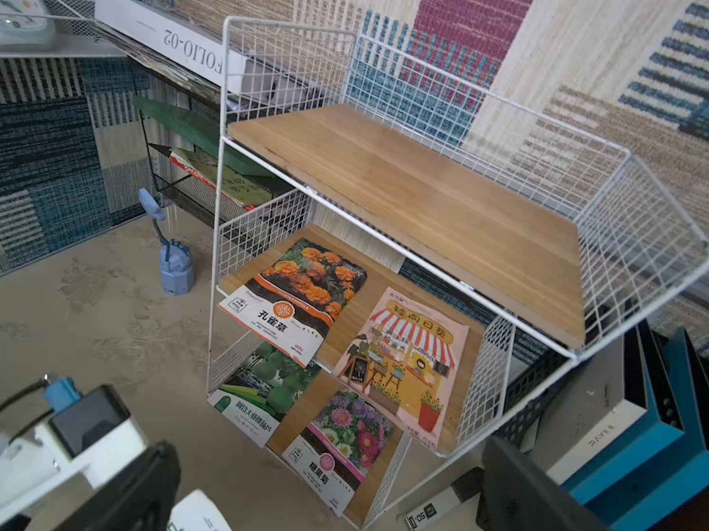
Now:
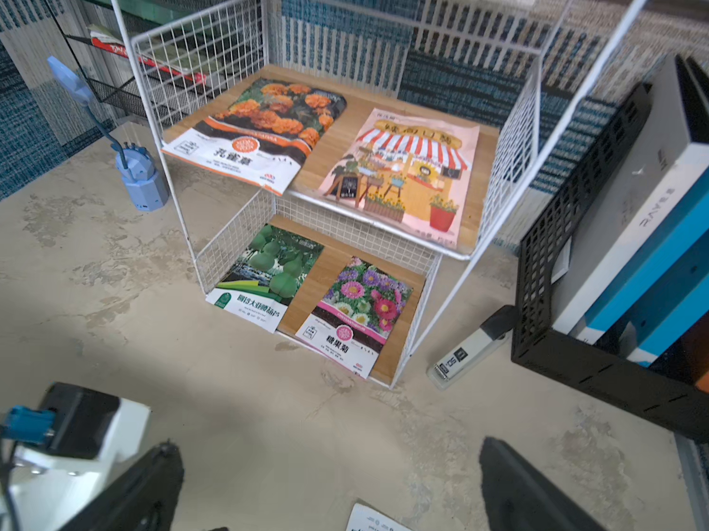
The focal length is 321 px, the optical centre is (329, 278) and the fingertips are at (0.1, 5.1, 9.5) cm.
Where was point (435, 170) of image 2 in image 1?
[429, 364]
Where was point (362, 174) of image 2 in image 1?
[371, 358]
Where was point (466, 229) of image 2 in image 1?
[446, 431]
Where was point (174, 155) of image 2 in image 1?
[227, 311]
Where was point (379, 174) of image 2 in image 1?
[384, 361]
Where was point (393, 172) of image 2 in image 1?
[396, 362]
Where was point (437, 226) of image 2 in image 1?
[424, 424]
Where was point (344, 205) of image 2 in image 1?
[353, 388]
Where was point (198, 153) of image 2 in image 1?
[246, 312]
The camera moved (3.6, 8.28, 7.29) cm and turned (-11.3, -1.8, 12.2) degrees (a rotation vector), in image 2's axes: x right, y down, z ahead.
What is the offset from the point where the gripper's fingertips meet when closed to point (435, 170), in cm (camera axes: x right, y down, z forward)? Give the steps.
Same point in image 1: (429, 364)
Lens distortion: small, but non-square pixels can throw off triangulation
Estimated depth ≈ 28.9 cm
Right of the camera ≈ 9.6 cm
Down from the camera ≈ -9.1 cm
Offset = (right, down, depth) - fingertips = (9.6, -9.1, 28.9) - (0.1, 5.1, 9.5) = (9.5, -14.2, 19.4) cm
Between the fingers? no
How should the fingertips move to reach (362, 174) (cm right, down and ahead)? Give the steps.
Same point in image 1: (371, 358)
Lens distortion: small, but non-square pixels can throw off triangulation
Estimated depth ≈ 27.7 cm
Right of the camera ≈ 2.9 cm
Down from the camera ≈ -8.4 cm
Offset = (right, down, depth) - fingertips = (2.9, -8.4, 27.7) - (0.1, 5.1, 9.5) = (2.8, -13.5, 18.2) cm
Between the fingers? no
